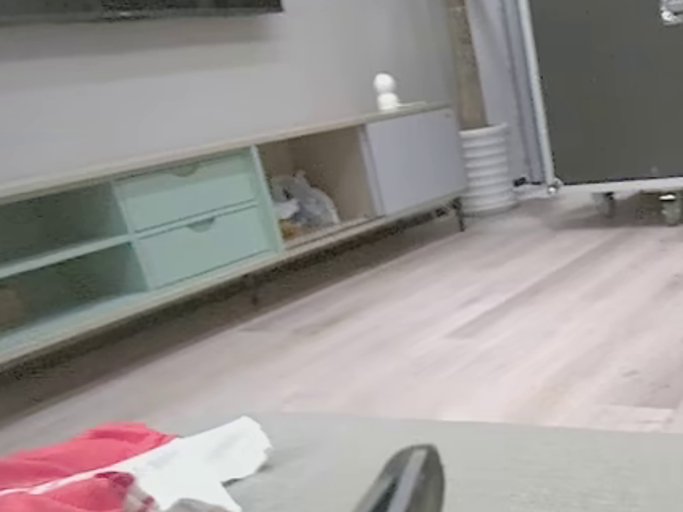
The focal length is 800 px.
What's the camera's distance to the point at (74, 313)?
About 225.0 centimetres.
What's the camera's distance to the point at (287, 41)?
About 315.9 centimetres.
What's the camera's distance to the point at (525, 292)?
About 219.9 centimetres.
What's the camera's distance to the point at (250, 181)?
About 255.2 centimetres.
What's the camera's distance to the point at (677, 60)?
About 246.0 centimetres.
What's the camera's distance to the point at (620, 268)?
About 221.9 centimetres.
